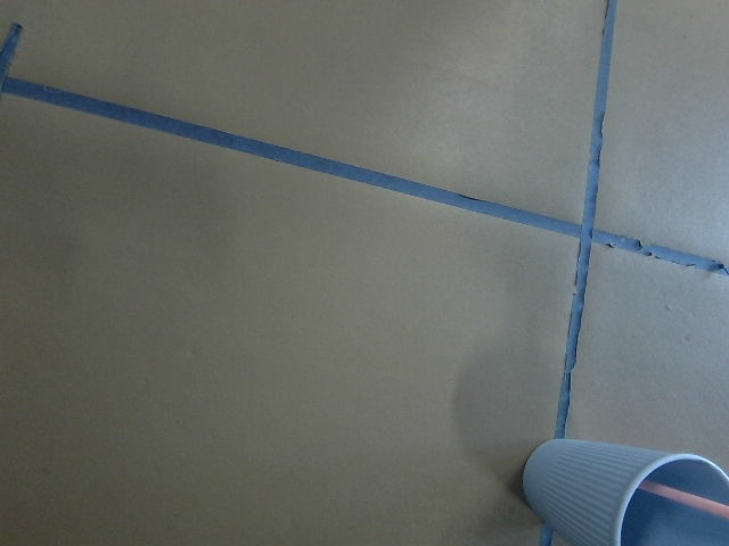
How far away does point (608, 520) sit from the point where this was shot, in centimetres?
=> 26.6
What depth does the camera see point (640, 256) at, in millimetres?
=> 403
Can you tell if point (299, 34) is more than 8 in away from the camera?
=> yep
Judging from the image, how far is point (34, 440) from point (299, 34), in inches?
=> 11.5
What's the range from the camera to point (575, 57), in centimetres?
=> 40.4
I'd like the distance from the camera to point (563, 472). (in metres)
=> 0.321
